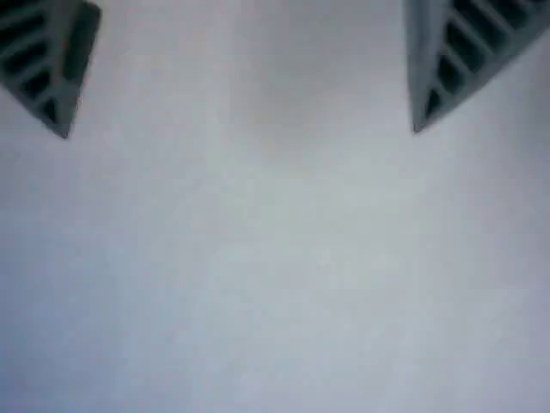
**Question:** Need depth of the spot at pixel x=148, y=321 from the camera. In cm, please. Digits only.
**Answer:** 16.4

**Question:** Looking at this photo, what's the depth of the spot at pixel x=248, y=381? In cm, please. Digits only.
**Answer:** 15.5

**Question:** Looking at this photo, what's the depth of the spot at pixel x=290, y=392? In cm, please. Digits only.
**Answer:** 15.4

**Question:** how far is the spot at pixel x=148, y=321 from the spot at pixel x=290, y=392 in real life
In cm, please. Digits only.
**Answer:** 6.4

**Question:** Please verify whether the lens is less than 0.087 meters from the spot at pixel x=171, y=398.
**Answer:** no

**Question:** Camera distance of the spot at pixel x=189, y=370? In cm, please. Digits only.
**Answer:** 15.6

